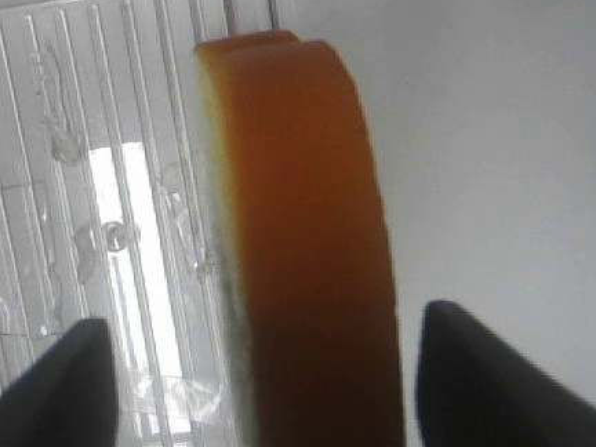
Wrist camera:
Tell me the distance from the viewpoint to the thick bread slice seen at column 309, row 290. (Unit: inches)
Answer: It's 3.5in away.
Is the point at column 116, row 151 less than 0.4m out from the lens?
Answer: Yep
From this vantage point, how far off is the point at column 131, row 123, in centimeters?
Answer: The depth is 22.4cm.
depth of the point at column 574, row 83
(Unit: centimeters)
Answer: Around 22.0cm.
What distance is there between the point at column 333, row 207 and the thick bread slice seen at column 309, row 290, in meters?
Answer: ~0.011m
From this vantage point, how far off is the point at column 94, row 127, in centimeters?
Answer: About 22.5cm from the camera.
